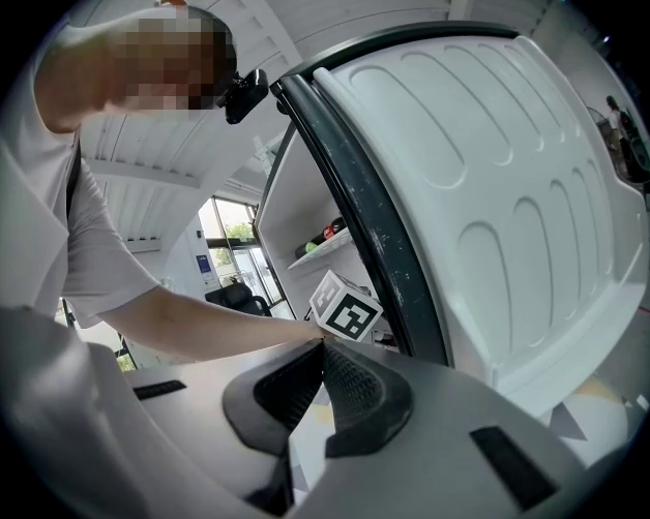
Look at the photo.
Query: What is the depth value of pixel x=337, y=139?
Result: 9.9 cm
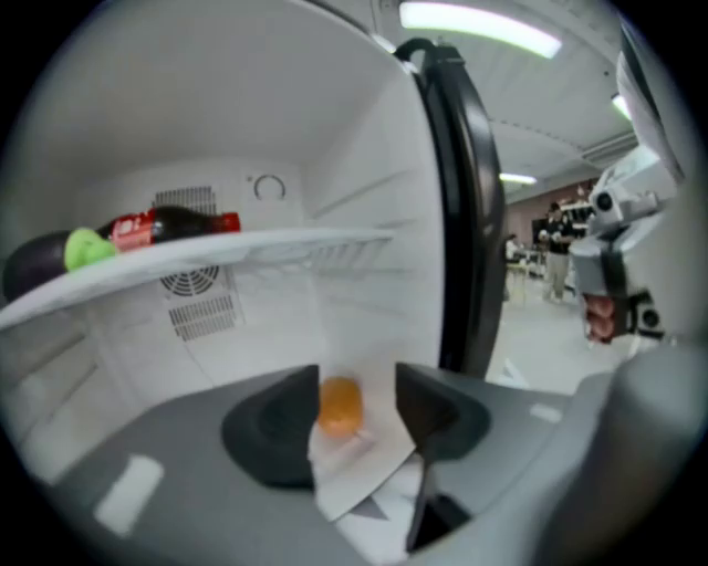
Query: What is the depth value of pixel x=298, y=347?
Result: 26.5 cm
